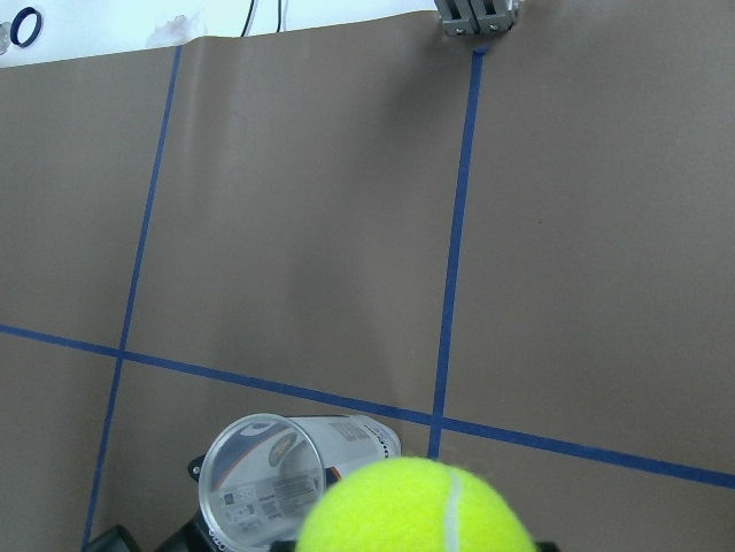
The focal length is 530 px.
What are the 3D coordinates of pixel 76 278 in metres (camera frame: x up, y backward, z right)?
(-0.007, -0.700, -0.385)

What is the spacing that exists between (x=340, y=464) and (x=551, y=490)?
19.3 cm

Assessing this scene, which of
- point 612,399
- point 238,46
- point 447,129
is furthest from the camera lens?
point 238,46

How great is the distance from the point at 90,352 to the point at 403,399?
1.387ft

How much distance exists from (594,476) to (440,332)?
170 mm

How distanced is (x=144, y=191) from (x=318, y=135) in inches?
9.98

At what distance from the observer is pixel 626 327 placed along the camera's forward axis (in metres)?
0.429

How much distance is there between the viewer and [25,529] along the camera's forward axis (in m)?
0.667

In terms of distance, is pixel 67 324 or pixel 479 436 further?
pixel 67 324

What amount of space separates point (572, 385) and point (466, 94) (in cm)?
28.7

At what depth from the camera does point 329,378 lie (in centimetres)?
52.9

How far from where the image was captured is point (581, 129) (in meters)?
0.467

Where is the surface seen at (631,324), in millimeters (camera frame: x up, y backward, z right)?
(-41, -427, 213)

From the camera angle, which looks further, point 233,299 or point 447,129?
point 233,299

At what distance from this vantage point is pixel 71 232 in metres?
0.719

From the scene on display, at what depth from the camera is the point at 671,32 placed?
1.471ft

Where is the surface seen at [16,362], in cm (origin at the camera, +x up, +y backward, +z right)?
(-12.2, -72.3, -48.1)

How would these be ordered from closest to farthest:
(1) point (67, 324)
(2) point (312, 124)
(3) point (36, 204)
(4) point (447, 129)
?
(4) point (447, 129)
(2) point (312, 124)
(1) point (67, 324)
(3) point (36, 204)

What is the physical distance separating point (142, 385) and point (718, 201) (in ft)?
2.000

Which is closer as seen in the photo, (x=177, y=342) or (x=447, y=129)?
(x=447, y=129)

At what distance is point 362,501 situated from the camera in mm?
137

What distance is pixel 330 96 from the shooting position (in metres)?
0.581

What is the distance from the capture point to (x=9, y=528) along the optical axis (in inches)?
26.69
